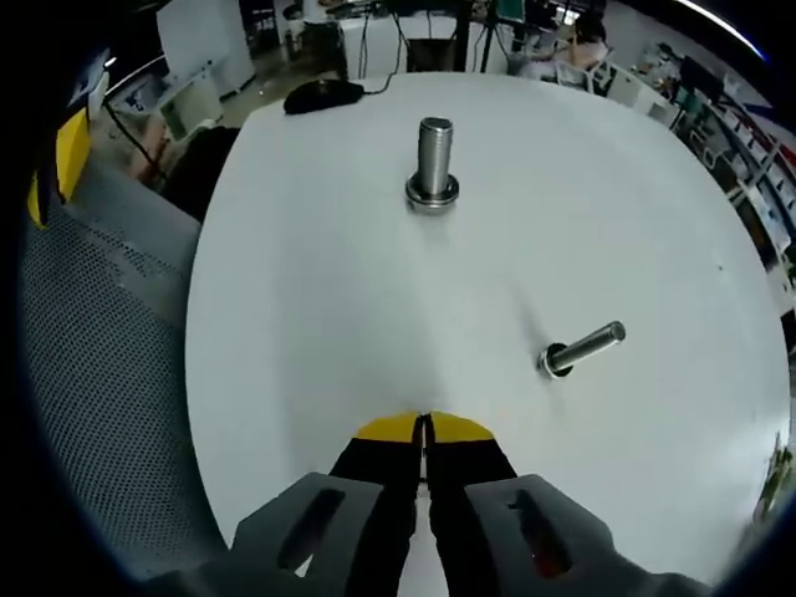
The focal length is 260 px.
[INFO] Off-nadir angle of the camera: 25 deg
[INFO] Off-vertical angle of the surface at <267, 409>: 90 deg
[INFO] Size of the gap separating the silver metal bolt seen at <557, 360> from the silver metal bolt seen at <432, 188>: 11 centimeters
